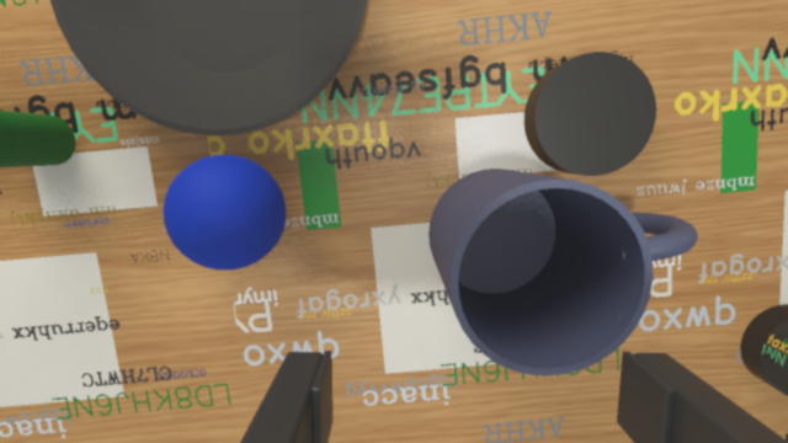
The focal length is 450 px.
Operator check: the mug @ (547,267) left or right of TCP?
right
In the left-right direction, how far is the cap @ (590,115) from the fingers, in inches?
right 2.9 inches
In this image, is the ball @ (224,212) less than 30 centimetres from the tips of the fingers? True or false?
true
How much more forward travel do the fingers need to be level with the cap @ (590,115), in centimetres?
10.5 centimetres
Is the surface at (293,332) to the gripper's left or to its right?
left
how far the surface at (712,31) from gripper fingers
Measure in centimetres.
23.2 centimetres
